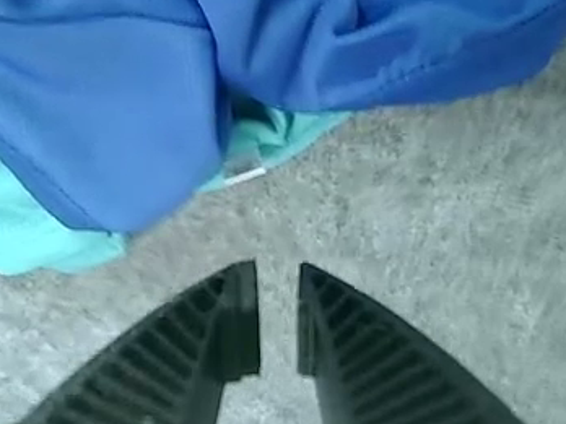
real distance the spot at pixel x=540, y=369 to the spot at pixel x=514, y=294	0.027m
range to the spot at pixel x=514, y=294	0.245m
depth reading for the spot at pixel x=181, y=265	0.257m
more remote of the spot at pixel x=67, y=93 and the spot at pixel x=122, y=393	the spot at pixel x=67, y=93
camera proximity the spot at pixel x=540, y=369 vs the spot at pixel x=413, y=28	the spot at pixel x=413, y=28
